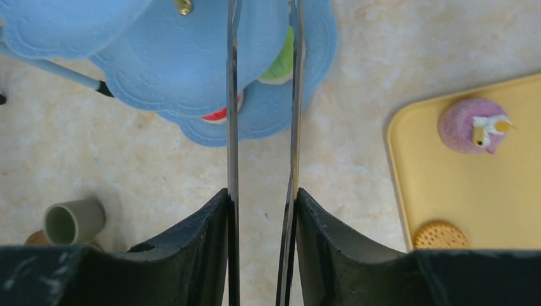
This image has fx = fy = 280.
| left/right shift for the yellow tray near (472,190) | right 21.1 centimeters |
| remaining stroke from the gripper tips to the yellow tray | 7.1 centimeters |
